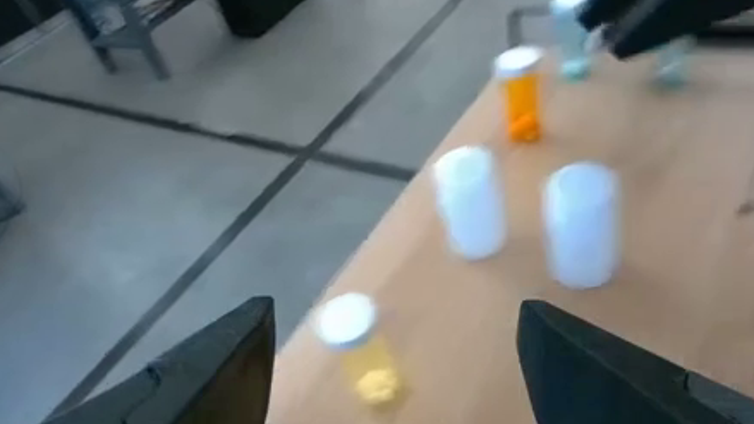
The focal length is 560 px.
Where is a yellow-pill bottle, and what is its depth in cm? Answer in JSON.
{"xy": [519, 60], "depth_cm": 36.3}
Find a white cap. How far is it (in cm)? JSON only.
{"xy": [344, 318], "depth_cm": 24.9}
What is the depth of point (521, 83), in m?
0.368
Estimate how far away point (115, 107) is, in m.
3.237
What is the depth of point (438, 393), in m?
0.277
